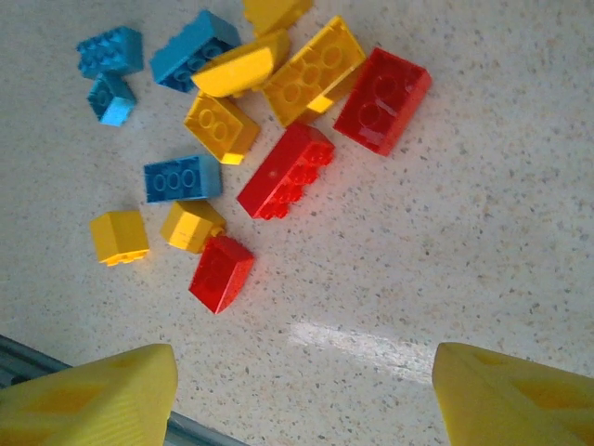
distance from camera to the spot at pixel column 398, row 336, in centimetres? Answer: 22.2 centimetres
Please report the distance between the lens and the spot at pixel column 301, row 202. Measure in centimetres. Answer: 24.9 centimetres
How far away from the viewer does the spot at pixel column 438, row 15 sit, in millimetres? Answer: 197 millimetres
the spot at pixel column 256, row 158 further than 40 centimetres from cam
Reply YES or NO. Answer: NO
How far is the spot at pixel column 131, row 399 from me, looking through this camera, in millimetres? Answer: 71 millimetres
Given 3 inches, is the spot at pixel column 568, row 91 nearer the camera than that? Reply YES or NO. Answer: NO
